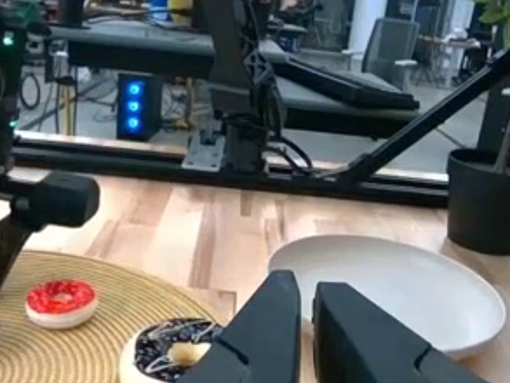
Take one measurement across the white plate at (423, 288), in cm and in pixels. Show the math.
Real size: about 21.8 cm
Edge pixels: (270, 259), (503, 320)
Apparent size = sqrt((503 - 270)^2 + (320 - 259)^2) = 241 px
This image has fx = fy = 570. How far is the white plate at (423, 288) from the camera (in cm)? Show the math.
Distance = focal length * real size / apparent size = 570 * 21.8 / 241 = 51.6 cm
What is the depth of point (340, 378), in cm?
8.2
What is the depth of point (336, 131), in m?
1.123
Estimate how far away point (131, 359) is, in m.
0.343
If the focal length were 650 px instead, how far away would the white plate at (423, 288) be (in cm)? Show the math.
Distance = focal length * real size / apparent size = 650 * 21.8 / 241 = 58.8 cm
